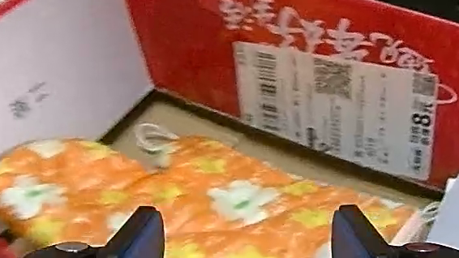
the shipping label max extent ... 5.1 inches.
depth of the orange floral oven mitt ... 11.1 inches.
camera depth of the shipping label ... 14.5 inches.
